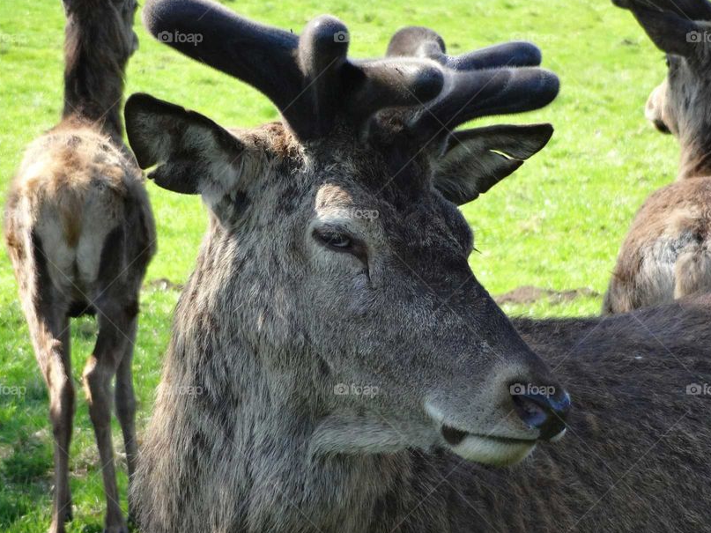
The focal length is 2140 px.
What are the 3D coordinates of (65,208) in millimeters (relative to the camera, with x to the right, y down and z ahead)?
(-1780, -357, 13096)

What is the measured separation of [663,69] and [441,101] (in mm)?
35565

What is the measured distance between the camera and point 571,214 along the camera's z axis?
1092 inches

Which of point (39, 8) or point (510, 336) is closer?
point (510, 336)

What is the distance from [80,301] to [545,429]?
7.48m

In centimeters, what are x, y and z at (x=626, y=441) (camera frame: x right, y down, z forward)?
(110, 71, 867)

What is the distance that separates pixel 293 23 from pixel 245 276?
116 feet

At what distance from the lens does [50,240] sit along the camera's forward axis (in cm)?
1314

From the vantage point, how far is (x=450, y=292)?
6928 mm

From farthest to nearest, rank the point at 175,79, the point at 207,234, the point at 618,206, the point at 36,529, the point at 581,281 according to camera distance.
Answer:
the point at 175,79
the point at 618,206
the point at 581,281
the point at 36,529
the point at 207,234

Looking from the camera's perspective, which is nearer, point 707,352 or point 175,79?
point 707,352

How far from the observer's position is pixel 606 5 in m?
50.6

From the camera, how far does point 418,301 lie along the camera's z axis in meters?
6.93

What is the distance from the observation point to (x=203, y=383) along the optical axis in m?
7.73

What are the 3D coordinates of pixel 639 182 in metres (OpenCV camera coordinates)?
(4.06, -1.20, 30.56)

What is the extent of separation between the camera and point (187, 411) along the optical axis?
780cm

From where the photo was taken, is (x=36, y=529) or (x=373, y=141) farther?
(x=36, y=529)

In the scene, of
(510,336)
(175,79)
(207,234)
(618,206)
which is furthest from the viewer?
(175,79)

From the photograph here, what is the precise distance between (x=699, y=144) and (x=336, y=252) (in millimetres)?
9811

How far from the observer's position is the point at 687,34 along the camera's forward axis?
16208 millimetres

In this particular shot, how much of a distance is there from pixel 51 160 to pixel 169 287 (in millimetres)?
8066

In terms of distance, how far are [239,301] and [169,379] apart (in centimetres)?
69

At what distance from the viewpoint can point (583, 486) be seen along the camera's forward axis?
27.4 ft
